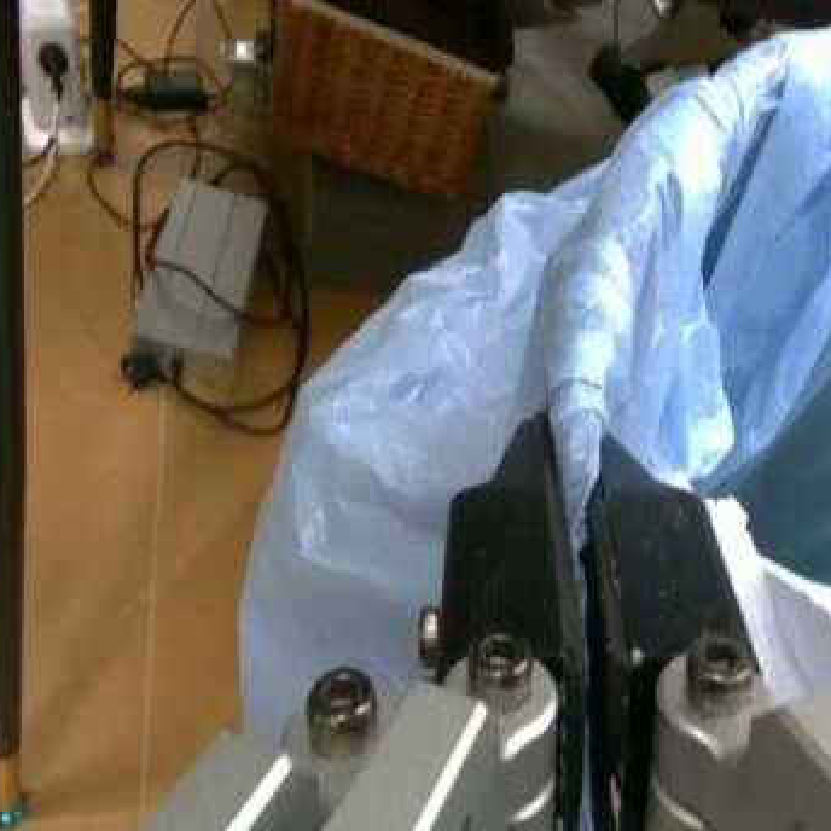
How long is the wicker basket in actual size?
29.3 centimeters.
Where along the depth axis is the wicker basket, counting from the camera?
109.6 centimeters.
